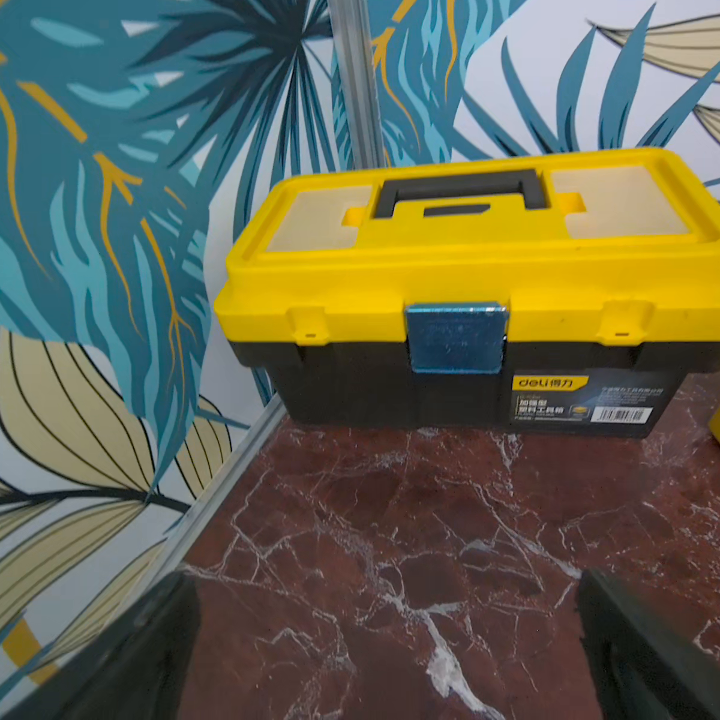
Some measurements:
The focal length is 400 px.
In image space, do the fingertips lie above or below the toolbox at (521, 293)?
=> The fingertips appear below the toolbox at (521, 293) in the photo.
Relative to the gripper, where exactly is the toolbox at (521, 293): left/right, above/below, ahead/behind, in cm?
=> Estimate: 8.5 cm right, 0.7 cm up and 18.2 cm forward.
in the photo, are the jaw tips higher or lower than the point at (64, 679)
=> In the photo, the jaw tips appear higher than the point at (64, 679).
